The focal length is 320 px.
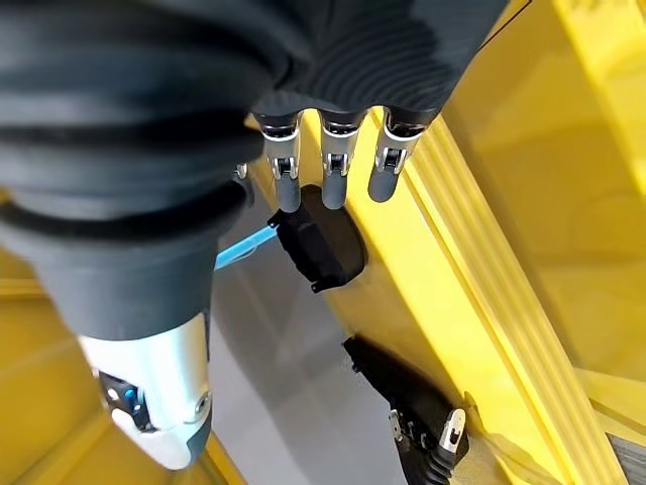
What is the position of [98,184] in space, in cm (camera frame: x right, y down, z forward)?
(-3.1, -1.1, 4.7)

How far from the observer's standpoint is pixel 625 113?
0.341m

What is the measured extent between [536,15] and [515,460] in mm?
501

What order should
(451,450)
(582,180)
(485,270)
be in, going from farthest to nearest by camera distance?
(582,180)
(451,450)
(485,270)

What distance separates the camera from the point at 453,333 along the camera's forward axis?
0.308m

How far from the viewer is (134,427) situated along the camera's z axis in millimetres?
78

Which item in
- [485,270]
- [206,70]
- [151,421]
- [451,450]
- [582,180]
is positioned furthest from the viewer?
[582,180]

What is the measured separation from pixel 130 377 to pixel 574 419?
0.348 meters

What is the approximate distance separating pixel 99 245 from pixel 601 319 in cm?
64.4

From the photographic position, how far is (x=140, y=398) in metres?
0.074

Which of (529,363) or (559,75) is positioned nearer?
(529,363)

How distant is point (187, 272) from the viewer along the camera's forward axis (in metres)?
0.063

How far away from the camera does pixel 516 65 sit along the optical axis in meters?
0.410

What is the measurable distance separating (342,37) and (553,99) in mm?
471

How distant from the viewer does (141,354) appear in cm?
6.8

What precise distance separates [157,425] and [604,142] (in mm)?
514

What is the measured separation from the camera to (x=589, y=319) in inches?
19.41

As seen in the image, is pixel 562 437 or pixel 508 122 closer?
pixel 562 437

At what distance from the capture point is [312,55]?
0.062m

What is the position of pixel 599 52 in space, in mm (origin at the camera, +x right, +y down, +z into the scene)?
(312, -220, 334)

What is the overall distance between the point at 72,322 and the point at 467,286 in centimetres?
26.1

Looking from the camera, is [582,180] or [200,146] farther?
[582,180]

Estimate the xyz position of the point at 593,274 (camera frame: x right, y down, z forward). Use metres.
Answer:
(0.408, 0.024, 0.454)
